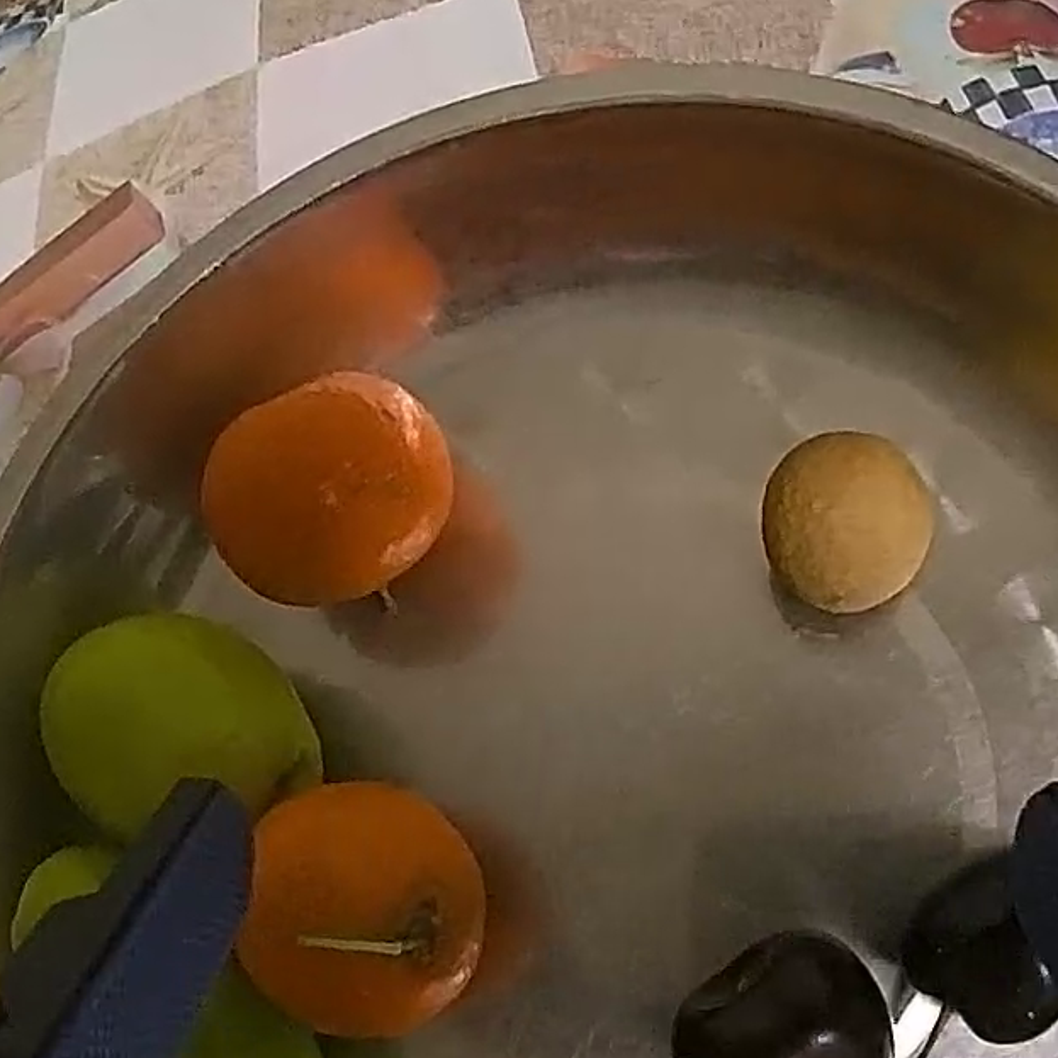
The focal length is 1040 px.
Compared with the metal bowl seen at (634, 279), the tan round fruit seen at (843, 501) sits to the right in the photo.
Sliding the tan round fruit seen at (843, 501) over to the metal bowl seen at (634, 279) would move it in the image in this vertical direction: up.
